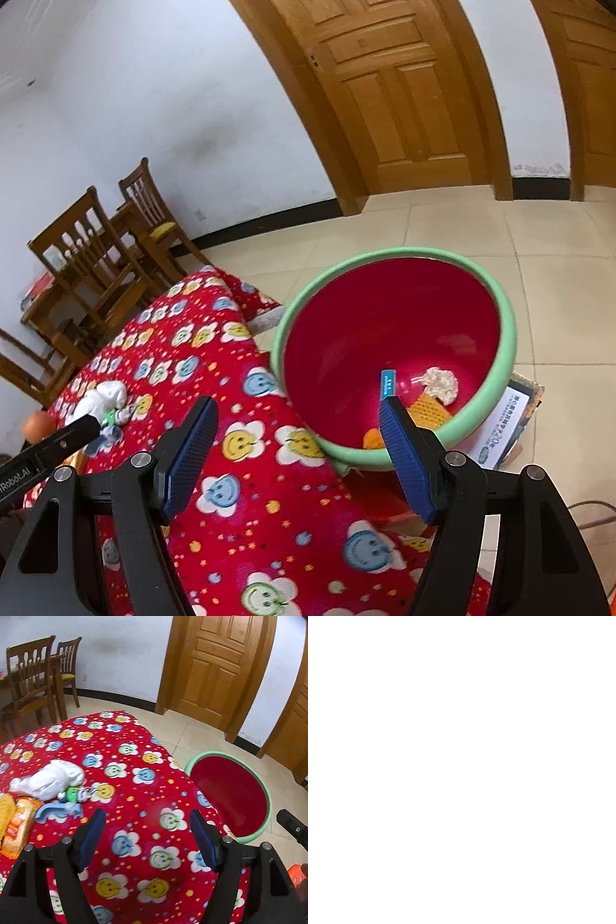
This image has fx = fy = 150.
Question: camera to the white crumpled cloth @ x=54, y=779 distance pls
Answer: It's about 16.7cm away.

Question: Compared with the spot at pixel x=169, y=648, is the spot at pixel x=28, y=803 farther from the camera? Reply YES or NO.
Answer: NO

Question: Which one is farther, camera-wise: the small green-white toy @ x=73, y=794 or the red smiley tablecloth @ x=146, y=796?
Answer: The red smiley tablecloth, by depth.

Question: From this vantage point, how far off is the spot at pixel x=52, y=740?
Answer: Roughly 26.7cm from the viewpoint.

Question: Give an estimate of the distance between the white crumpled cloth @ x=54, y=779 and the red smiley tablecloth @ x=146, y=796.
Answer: Close to 13.7cm.

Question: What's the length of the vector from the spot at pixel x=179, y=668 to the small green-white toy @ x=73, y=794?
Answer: I get 172.0cm.

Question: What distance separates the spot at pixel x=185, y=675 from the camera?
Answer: I'd estimate 138.7cm.

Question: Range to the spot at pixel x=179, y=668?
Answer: The camera is 135.2cm from the spot at pixel x=179, y=668.

